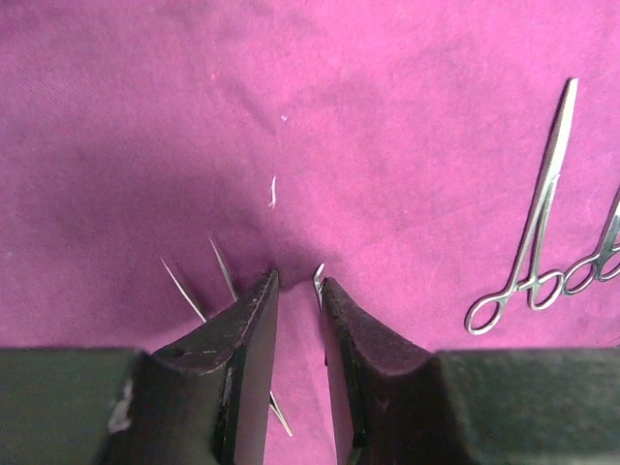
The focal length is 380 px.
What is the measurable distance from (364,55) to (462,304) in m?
0.145

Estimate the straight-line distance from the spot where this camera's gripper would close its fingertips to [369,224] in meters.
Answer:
0.037

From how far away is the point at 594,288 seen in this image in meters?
0.243

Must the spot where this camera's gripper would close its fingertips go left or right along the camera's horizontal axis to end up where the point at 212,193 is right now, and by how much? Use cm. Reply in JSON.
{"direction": "left", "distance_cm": 2.7}

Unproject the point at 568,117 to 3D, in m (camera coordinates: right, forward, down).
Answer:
(0.110, 0.156, -0.049)

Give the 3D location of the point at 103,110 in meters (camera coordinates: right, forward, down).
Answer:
(-0.053, 0.100, -0.033)

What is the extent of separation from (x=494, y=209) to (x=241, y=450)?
152 mm

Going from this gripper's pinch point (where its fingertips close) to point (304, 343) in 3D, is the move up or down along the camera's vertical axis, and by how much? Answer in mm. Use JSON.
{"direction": "down", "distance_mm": 32}

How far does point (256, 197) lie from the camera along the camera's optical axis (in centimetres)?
12.9

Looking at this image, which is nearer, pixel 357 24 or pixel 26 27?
pixel 26 27

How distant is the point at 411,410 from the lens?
1.42 inches

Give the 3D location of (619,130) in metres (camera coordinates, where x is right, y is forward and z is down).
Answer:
(0.147, 0.174, -0.048)

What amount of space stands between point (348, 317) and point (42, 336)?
0.108 m

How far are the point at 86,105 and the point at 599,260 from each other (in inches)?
10.69

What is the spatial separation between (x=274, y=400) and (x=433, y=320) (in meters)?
0.093

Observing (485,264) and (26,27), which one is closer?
(26,27)

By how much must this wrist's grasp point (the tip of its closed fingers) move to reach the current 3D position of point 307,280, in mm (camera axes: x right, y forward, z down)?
(4, 9, 0)

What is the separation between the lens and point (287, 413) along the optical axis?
0.204m

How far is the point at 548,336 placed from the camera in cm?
25.6

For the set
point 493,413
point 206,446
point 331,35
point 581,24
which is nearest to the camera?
point 493,413

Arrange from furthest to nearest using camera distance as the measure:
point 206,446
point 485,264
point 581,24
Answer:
point 485,264 > point 581,24 > point 206,446

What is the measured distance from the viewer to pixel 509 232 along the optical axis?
0.187m

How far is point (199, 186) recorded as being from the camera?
0.394 feet

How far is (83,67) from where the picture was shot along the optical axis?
0.094 metres

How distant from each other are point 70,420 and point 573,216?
233 mm

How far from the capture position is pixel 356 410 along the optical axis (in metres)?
0.051

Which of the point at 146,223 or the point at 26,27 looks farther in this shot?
the point at 146,223
